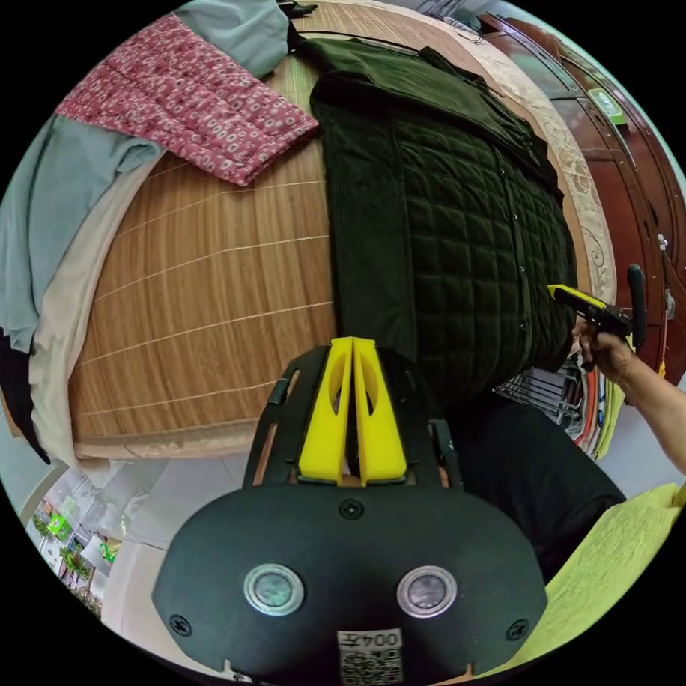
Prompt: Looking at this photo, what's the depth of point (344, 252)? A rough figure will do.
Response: Roughly 17 centimeters.

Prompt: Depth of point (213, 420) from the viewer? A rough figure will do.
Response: Roughly 17 centimeters.

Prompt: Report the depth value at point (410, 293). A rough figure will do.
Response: Roughly 19 centimeters.

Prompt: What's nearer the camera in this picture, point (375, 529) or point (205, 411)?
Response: Point (375, 529).

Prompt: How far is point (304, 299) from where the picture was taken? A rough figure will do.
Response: Roughly 18 centimeters.

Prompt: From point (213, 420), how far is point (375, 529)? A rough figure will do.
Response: Roughly 19 centimeters.

